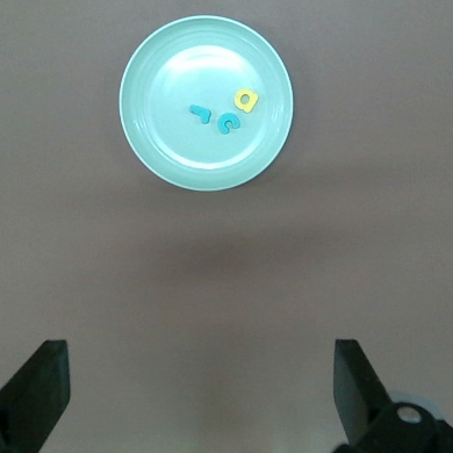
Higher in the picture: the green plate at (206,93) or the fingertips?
The green plate at (206,93).
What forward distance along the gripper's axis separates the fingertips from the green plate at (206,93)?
375 mm forward.
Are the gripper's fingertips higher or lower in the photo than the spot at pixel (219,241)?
Lower.
